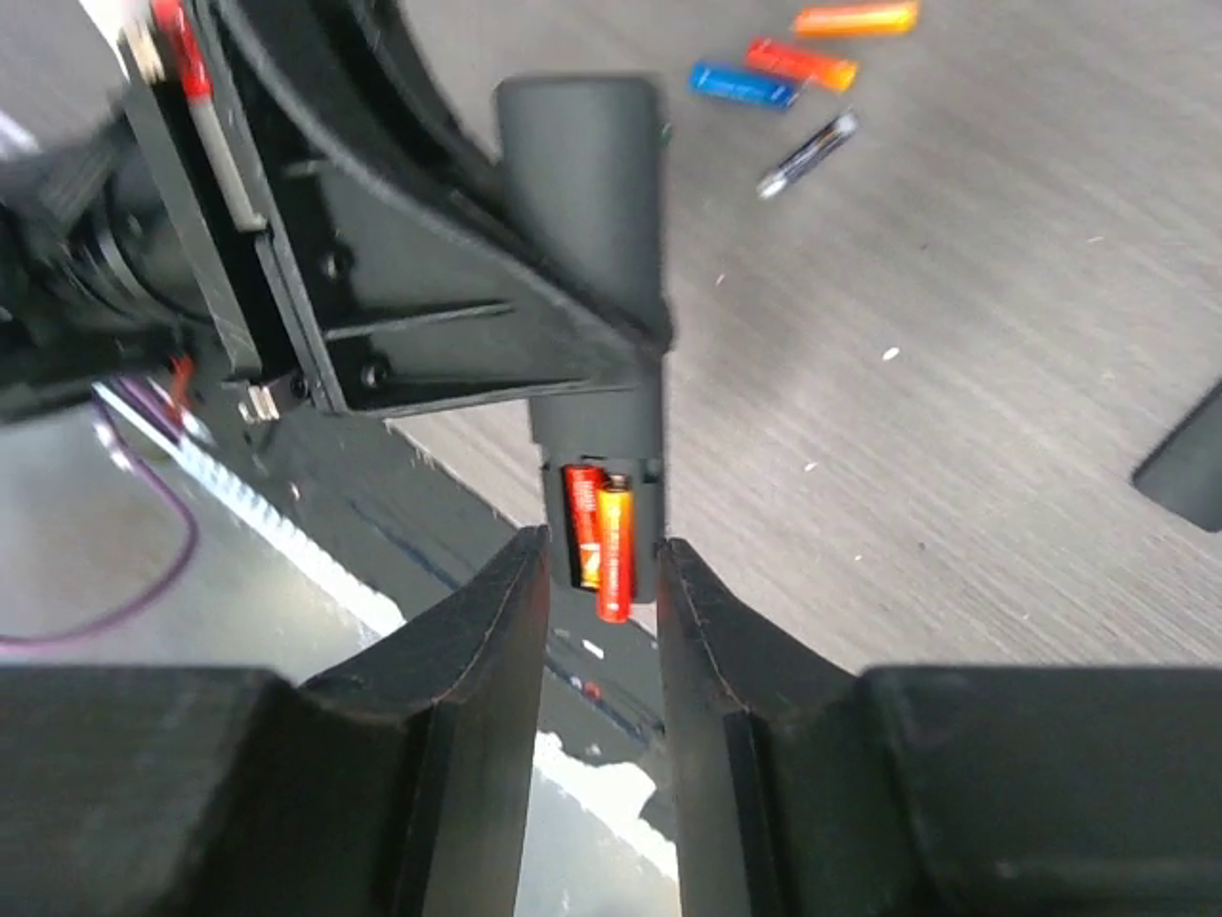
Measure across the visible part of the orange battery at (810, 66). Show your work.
True size ≈ 4.2 cm
Edge pixels: (747, 50), (854, 78)
Size in pixels = √((854 - 747)² + (78 - 50)²) = 111 px
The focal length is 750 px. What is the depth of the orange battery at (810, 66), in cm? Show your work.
Depth = focal length · true size / size in pixels = 750 · 4.2 / 111 = 28.4 cm
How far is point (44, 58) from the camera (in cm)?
41.5
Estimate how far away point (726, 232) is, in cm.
32.4
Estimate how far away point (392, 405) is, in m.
0.193
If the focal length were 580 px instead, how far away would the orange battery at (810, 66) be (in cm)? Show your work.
Depth = focal length · true size / size in pixels = 580 · 4.2 / 111 = 21.9 cm
